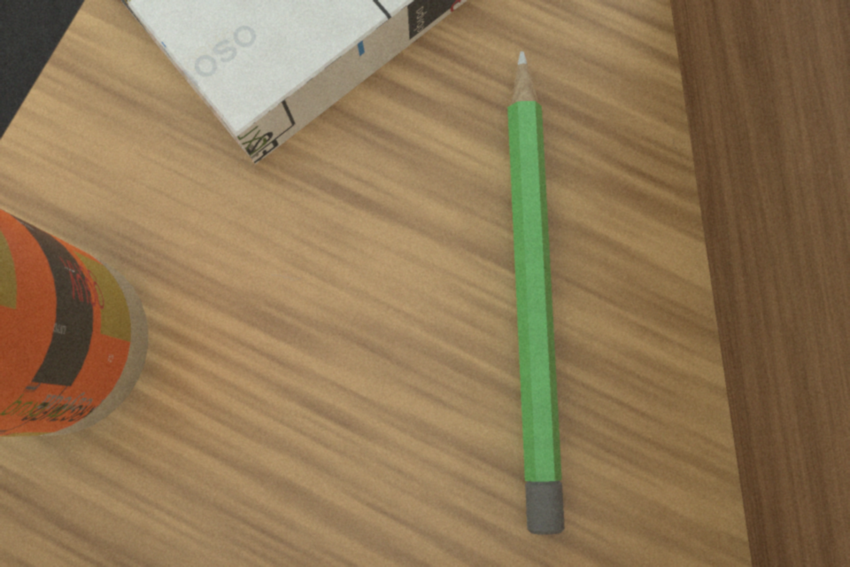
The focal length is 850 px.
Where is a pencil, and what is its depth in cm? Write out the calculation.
Position in the image: (535, 309)
Edges: (522, 51), (546, 534)
Apparent size = √((546 − 522)² + (534 − 51)²) = 484 px
True size ≈ 14.3 cm
Depth = focal length × true size ÷ apparent size = 850 × 14.3 ÷ 484 = 25.1 cm
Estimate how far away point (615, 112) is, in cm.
26.4
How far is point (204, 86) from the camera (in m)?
0.24
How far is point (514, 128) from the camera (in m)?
0.26
